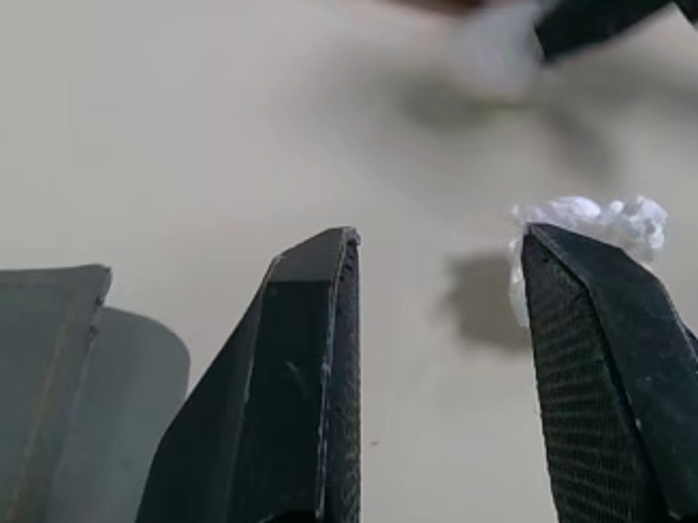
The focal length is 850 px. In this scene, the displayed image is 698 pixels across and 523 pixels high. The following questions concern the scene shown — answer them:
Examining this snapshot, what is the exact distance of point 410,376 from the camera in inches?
8.47

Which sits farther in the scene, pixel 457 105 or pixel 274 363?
pixel 457 105

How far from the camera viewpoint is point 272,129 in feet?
0.952

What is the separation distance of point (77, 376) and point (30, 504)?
0.027 meters

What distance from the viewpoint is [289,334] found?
0.244 feet

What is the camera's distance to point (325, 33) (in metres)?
0.351

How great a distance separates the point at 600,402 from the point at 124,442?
0.358 ft

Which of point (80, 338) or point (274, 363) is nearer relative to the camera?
point (274, 363)

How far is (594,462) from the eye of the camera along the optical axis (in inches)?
2.85

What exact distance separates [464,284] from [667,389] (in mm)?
178

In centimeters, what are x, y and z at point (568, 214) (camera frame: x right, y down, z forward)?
(6.3, -1.4, 23.8)

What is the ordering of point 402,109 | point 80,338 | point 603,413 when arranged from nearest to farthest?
point 603,413 → point 80,338 → point 402,109

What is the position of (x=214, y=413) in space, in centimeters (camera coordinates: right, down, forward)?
(-1.1, 1.2, 6.9)

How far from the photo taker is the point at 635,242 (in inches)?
9.11

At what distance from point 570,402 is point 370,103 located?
243 millimetres

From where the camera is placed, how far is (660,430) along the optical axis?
0.064m

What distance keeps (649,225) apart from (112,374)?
0.148 meters

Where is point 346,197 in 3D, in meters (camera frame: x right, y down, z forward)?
(0.000, -0.021, 0.267)

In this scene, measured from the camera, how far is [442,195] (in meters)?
0.275

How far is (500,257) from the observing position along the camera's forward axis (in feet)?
0.841

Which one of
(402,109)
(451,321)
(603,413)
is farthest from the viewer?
(402,109)

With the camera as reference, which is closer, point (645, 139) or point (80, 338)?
point (80, 338)

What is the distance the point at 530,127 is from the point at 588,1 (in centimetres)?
5.1
